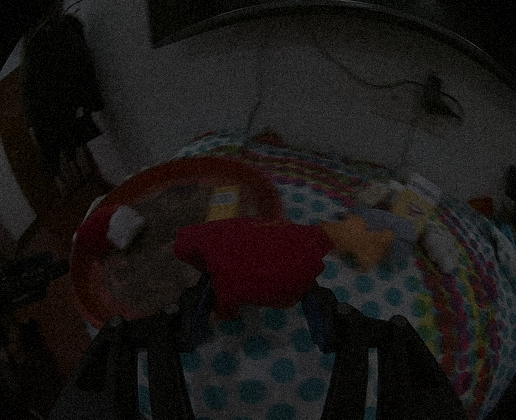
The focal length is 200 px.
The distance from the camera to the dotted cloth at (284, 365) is 140 mm.
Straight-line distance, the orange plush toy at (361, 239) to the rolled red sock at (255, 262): 139 mm.
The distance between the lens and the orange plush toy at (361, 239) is 184 mm.
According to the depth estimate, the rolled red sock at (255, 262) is 97 mm from the camera.
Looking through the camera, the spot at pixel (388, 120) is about 291 mm away.
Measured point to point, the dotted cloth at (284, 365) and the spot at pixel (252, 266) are 117 mm apart.
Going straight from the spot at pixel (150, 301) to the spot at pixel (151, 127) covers 740 mm.
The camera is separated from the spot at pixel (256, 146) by 441 mm.
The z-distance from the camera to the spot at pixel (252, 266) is 96 mm.
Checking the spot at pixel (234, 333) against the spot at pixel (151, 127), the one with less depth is the spot at pixel (234, 333).
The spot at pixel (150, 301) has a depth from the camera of 187 mm.
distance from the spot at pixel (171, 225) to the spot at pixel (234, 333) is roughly 179 mm
